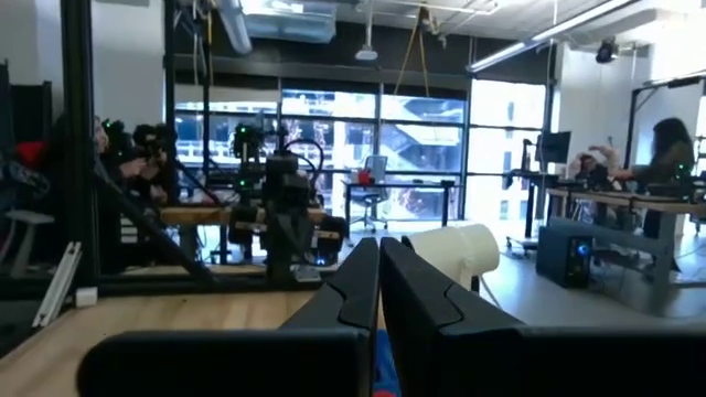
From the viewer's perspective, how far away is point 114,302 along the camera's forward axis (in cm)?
65.4

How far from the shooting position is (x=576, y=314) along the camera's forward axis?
2533mm

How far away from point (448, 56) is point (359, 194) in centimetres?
205.8

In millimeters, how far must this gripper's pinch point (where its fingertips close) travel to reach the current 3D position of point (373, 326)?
48

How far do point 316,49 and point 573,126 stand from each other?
125.96 inches

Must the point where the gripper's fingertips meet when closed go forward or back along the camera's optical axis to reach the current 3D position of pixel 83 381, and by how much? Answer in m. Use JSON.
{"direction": "back", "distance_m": 0.073}

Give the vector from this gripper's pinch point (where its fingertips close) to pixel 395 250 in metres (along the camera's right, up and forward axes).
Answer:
(0.001, 0.004, -0.015)

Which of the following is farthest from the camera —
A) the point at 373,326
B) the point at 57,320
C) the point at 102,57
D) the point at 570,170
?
the point at 570,170

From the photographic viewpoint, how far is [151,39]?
127.07 inches

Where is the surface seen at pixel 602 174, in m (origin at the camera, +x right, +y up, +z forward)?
(2.364, 0.191, 3.342)

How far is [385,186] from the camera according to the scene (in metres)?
4.300

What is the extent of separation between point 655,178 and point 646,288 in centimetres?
91.3

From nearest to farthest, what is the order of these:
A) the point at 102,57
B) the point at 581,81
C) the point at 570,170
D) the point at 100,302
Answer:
the point at 100,302 → the point at 102,57 → the point at 570,170 → the point at 581,81

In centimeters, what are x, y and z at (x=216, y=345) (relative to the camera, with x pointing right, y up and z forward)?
(-1.3, -1.5, 3.5)

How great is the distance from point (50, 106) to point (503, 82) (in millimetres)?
4842

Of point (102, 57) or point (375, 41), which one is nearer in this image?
point (102, 57)

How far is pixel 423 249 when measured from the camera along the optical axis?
0.606 m

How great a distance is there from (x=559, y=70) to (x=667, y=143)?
1854 mm

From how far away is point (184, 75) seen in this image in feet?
12.062

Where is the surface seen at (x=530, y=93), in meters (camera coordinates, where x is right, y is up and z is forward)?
(2.325, 1.323, 4.637)

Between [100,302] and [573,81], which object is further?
[573,81]

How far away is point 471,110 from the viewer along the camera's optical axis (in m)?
4.582

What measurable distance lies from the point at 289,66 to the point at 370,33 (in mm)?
1014

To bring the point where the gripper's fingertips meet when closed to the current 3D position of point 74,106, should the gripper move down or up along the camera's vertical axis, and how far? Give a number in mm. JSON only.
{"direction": "up", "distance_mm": 177}

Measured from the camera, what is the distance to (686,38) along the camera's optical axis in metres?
3.508

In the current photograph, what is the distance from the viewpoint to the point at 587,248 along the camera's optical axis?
3.059m

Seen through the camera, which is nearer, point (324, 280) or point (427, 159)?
point (324, 280)
